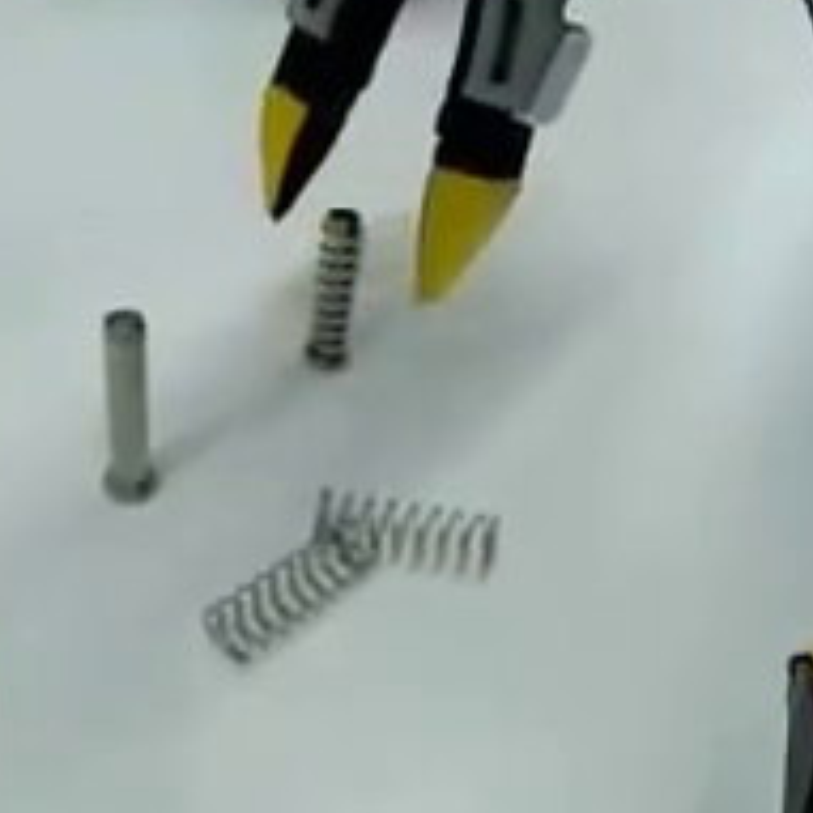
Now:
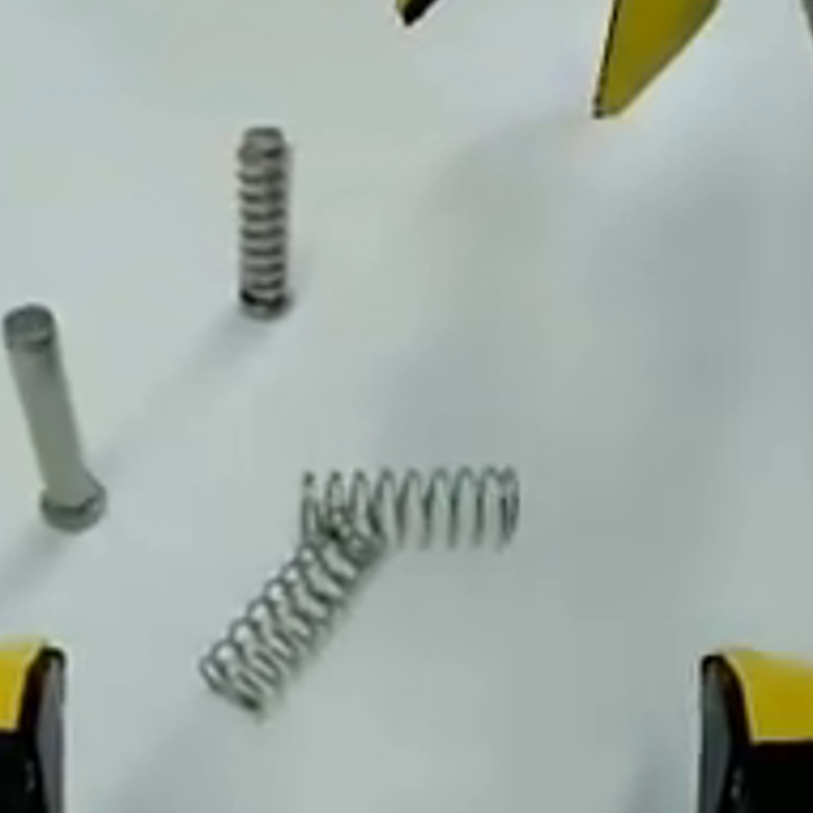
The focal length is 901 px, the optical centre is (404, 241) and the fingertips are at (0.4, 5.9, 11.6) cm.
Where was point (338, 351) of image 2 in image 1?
[383, 405]
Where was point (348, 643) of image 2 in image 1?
[337, 628]
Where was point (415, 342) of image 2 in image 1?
[448, 407]
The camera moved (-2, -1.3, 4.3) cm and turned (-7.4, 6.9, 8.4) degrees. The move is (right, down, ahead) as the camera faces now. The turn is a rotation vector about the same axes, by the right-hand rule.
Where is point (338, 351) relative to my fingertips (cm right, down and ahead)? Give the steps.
Match in image 1: (383, 405)
Lens distortion: small
Without the rotation = (383, 405) rotated by (7.4, -6.9, -8.4) degrees = (291, 297)
Disparity in y = 297 − 351 = -54 px
Pixels from centre = 297 − 241 = 56 px
Depth = (focal length × move down − pixels from centre × move ahead) ÷ disparity = (901 × (-1.3) − 56 × 4.3) ÷ (-54) = (-1171.3 − 240.8) ÷ (-54) = -1412.1 ÷ (-54) = 26.1 cm
Right of the camera = (x − centre x) × depth ÷ focal length = (338 − 404) × 26.1 ÷ 901 = -1.9 cm
Down from the camera = (y − centre y) × depth ÷ focal length = (351 − 241) × 26.1 ÷ 901 = 3.2 cm
From the fingertips = (right, down, depth) − fingertips = (-1.9, 3.2, 26.1) − (0.4, 5.9, 11.6) = (-2.3, -2.7, 14.5) cm
Between the fingers? no
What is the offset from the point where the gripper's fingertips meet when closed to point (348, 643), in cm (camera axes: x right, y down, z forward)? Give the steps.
Match in image 1: (337, 628)
Lens distortion: large, but it mostly cancels out here
Without the rotation = (337, 628) rotated by (7.4, -6.9, -8.4) degrees = (280, 514)
Disparity in y = 514 − 643 = -129 px
Pixels from centre = 514 − 241 = 273 px
Depth = (focal length × move down − pixels from centre × move ahead) ÷ disparity = (901 × (-1.3) − 273 × 4.3) ÷ (-129) = (-1171.3 − 1173.9) ÷ (-129) = -2345.2 ÷ (-129) = 18.2 cm
Right of the camera ≈ -1.2 cm
Down from the camera ≈ 8.7 cm
From the fingertips = (right, down, depth) − fingertips = (-1.2, 8.7, 18.2) − (0.4, 5.9, 11.6) = (-1.6, 2.8, 6.6) cm
Between the fingers? no
